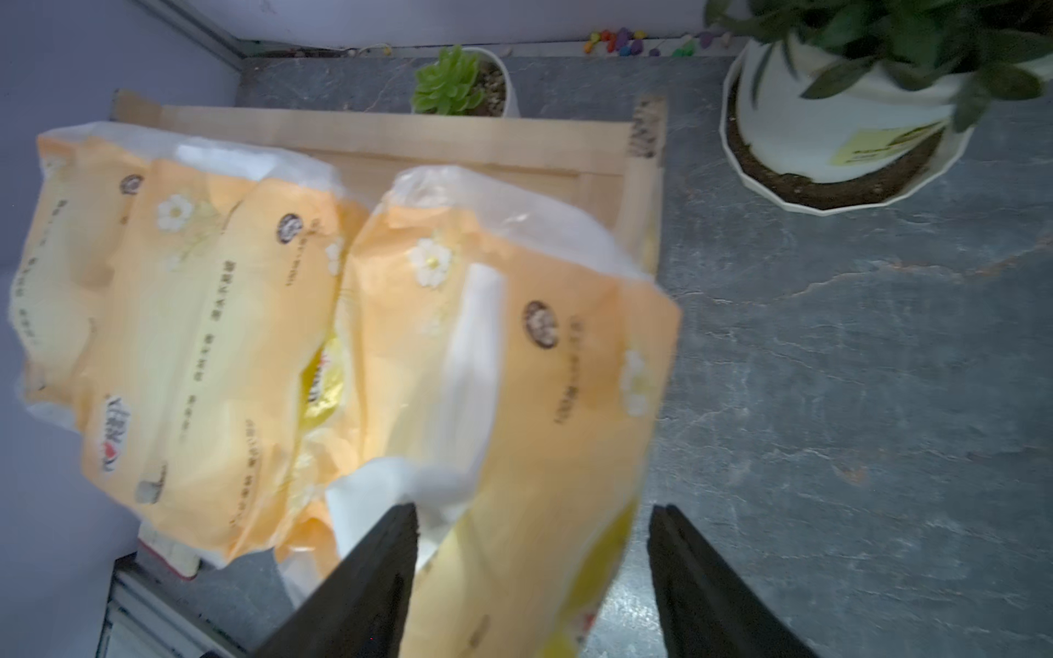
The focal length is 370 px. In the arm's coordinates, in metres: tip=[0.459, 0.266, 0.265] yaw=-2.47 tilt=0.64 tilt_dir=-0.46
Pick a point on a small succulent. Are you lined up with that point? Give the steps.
Small succulent: pixel (444, 94)
Going straight down, the gripper lands at: (615, 412)
Error right in the picture ≈ -0.116 m
Error up in the picture ≈ 0.234 m
Picture right, in the arm's axes = (cos(yaw), sin(yaw)) = (cos(-2.47), sin(-2.47)) = (-0.783, -0.622)
Picture up, in the arm's axes = (-sin(yaw), cos(yaw)) = (0.622, -0.783)
Move = error right × picture right + error up × picture up = -0.116 × (-0.783, -0.622) + 0.234 × (0.622, -0.783) = (0.236, -0.111) m
Target = tip + move = (0.459, 0.266) + (0.236, -0.111) = (0.695, 0.155) m
Distance to move = √(0.236² + (-0.111)²) = 0.261 m
Lined up (within 0.02 m)? 0.261 ≥ 0.02, so no
